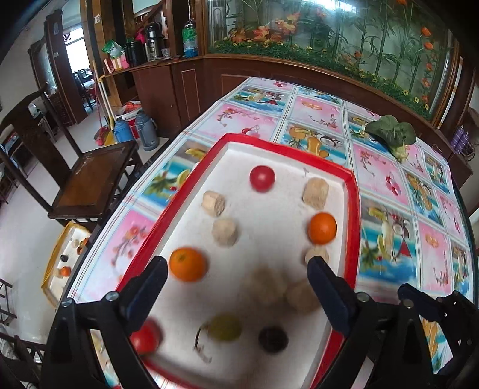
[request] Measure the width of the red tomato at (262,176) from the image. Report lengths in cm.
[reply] 3.0 cm
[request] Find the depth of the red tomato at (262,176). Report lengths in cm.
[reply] 21.1 cm
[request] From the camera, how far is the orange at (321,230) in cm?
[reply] 16.6 cm
